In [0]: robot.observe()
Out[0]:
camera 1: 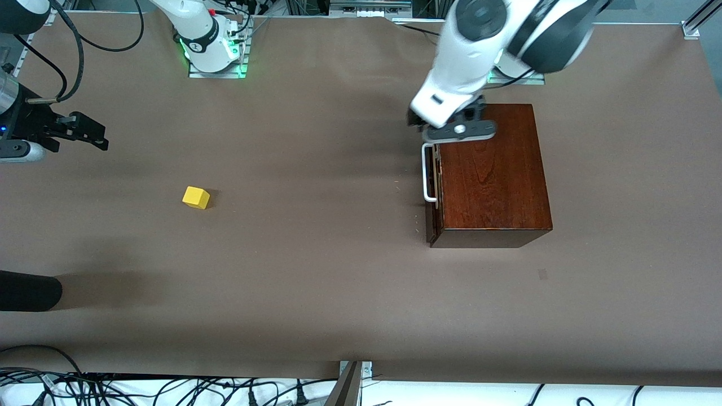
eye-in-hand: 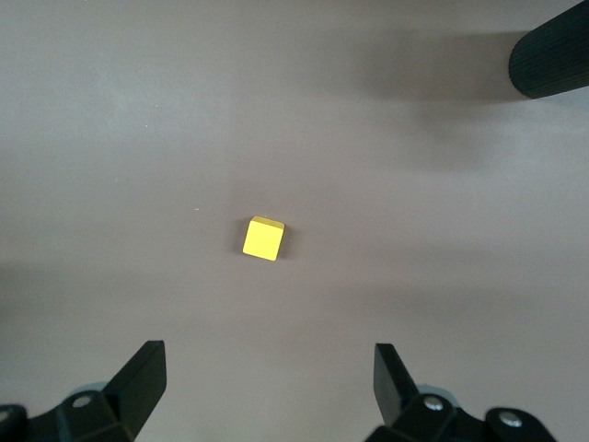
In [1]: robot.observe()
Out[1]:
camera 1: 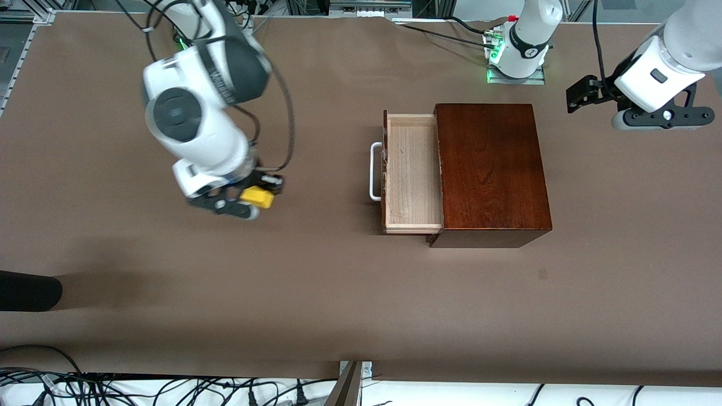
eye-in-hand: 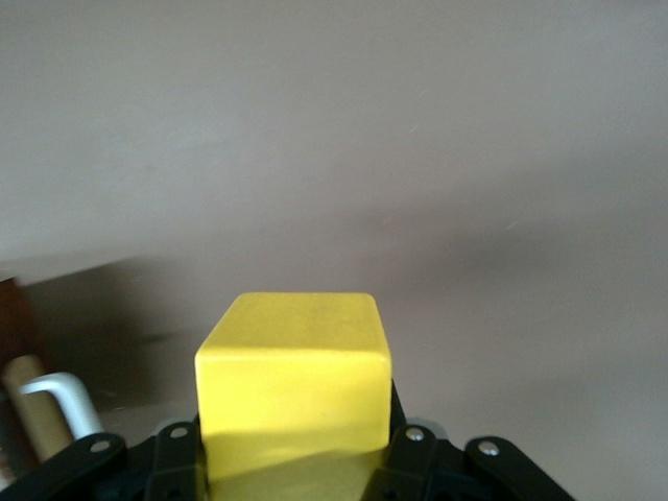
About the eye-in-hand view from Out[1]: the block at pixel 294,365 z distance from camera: 0.102 meters
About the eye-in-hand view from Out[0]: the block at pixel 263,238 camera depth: 0.514 meters
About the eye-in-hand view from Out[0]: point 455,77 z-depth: 0.520 meters
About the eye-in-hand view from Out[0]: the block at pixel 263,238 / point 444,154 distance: 0.302 meters
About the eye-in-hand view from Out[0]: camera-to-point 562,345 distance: 0.593 meters
